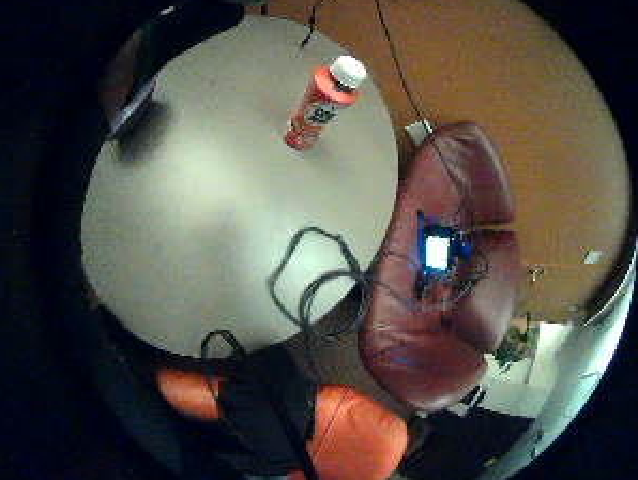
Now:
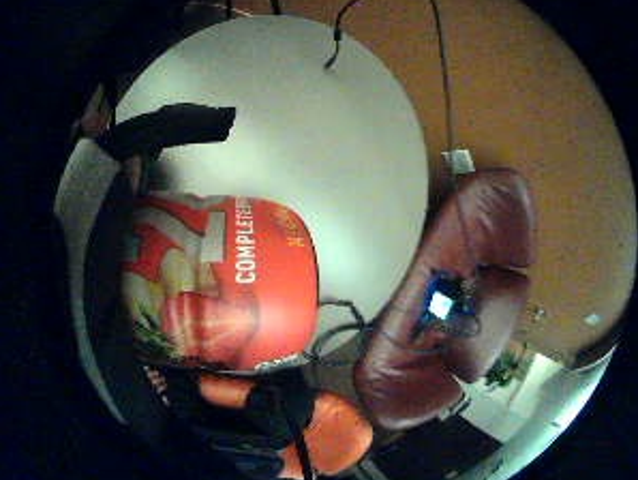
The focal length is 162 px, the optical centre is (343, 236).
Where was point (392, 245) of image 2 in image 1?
[373, 180]
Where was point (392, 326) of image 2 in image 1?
[392, 278]
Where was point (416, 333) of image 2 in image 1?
[419, 288]
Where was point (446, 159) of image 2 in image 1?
[409, 133]
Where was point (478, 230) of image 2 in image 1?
[452, 181]
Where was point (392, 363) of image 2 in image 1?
[402, 326]
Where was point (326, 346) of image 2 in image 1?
[317, 305]
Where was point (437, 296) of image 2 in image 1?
[431, 242]
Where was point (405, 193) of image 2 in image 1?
[376, 138]
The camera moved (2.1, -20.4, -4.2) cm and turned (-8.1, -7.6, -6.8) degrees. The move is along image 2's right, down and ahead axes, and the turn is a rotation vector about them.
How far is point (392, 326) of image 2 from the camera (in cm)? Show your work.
Same point in image 1: (392, 278)
Lens distortion: too large to triangulate
Depth by eye ≈ 43.2 cm
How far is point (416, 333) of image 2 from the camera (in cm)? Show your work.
Same point in image 1: (419, 288)
Lens distortion: too large to triangulate
Depth by eye ≈ 47.8 cm
